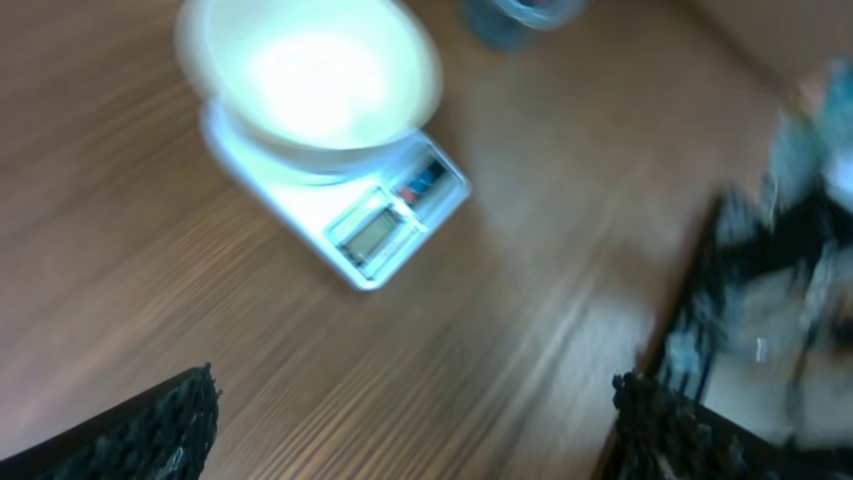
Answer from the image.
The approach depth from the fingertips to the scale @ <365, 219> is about 26 cm.
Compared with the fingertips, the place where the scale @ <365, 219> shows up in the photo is higher.
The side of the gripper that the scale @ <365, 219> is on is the left.
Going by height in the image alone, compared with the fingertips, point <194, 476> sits lower.
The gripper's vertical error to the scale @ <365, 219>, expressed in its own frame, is 7 cm down.
